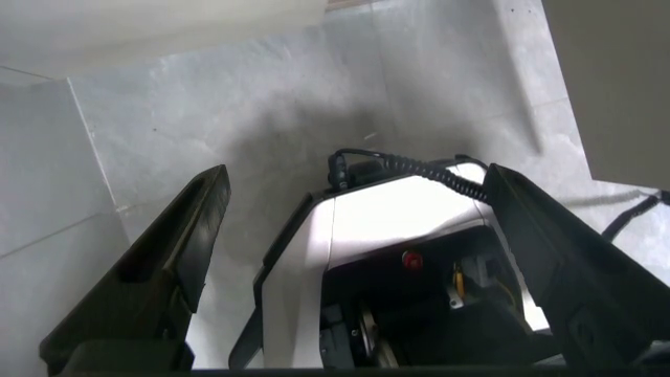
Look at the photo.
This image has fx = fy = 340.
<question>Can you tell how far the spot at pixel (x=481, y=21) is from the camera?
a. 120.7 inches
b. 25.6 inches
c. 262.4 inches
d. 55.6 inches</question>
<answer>b</answer>
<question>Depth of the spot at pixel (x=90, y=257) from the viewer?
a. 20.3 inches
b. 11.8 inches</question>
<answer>a</answer>
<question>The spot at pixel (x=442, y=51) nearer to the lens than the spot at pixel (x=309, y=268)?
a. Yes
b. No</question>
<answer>b</answer>
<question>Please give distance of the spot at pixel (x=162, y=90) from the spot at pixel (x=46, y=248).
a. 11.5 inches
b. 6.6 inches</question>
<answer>a</answer>
